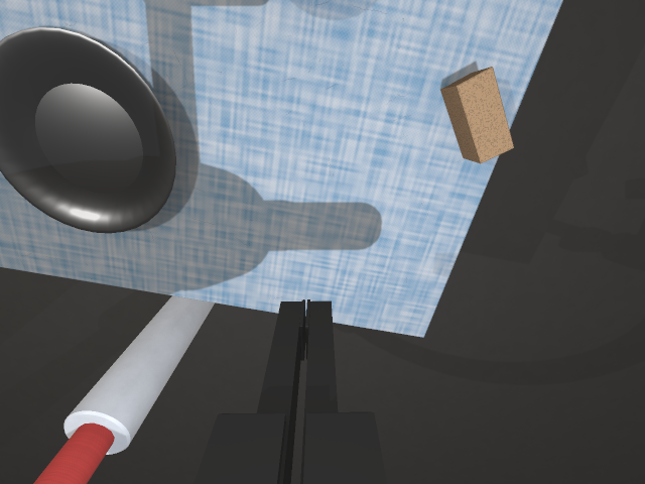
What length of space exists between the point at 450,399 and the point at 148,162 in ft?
5.101

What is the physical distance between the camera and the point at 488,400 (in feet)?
4.477

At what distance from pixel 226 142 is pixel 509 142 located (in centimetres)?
24.0

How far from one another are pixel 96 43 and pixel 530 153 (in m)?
1.100

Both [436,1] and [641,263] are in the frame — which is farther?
[641,263]

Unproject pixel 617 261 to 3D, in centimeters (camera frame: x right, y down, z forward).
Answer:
(107.6, 7.2, 107.5)

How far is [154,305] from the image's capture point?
1.187 metres

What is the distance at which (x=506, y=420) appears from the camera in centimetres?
141.6

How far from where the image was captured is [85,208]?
0.943ft

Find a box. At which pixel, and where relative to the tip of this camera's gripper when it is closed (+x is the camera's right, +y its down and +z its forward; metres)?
(478, 116), offset (0.128, -0.137, 0.065)

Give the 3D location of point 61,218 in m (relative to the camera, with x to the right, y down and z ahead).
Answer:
(-0.253, -0.023, 0.286)

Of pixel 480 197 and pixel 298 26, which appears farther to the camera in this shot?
pixel 480 197

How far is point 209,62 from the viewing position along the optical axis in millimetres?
247

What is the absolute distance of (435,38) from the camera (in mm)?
237

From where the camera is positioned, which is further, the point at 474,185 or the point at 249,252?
the point at 249,252

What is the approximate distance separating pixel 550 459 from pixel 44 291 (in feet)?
8.164

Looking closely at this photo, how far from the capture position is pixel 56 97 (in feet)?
0.838

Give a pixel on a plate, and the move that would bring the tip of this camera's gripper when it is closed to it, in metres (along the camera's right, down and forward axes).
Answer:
(82, 132), offset (-0.209, -0.139, 0.106)

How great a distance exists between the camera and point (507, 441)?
1473 mm
